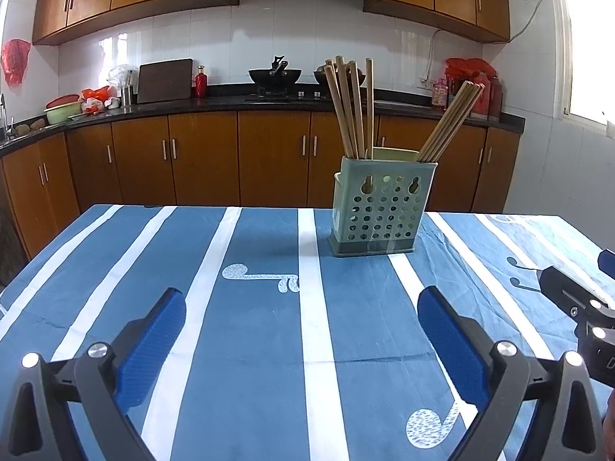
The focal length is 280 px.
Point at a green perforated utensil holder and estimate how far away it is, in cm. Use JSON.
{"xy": [381, 196], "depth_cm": 36.0}
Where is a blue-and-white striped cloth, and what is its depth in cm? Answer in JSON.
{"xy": [302, 384], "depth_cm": 21.2}
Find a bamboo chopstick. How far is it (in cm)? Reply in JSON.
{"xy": [327, 68], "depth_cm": 24.5}
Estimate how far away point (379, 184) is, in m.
0.350
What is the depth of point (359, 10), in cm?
163.1
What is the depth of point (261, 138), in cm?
142.6
